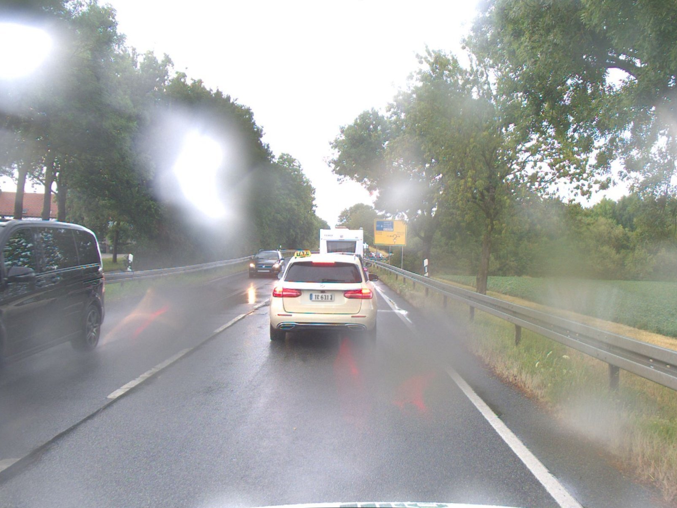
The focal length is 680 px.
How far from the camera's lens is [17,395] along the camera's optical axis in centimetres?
750

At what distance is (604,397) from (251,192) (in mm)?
53009

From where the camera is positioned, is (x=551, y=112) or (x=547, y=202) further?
(x=547, y=202)

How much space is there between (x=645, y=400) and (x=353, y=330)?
4667 millimetres

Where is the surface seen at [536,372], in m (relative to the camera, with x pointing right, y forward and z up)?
(2.48, 8.49, -1.42)

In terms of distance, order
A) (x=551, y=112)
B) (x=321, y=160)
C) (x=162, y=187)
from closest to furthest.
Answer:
(x=551, y=112)
(x=162, y=187)
(x=321, y=160)

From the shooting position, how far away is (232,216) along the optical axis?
187 feet

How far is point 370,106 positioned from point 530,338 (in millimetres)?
34596

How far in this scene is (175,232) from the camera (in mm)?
37673

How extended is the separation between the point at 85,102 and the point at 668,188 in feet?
77.5

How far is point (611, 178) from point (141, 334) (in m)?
9.70

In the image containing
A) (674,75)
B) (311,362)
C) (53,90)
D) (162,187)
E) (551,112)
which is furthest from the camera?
(162,187)

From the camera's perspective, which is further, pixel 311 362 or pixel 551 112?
pixel 551 112

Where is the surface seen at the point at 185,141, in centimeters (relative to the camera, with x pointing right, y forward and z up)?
(-777, 3505, 548)

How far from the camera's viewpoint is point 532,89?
14.3 meters

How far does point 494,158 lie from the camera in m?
28.9

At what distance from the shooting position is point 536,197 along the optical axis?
87.9ft

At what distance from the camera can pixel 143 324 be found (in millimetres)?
13034

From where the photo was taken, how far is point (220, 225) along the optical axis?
47.7m

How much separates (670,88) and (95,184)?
3199cm

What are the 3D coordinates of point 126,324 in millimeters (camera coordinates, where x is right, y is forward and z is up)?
(-3747, 12181, -1192)

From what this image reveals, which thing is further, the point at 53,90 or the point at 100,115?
the point at 53,90

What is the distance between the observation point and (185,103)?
117 ft
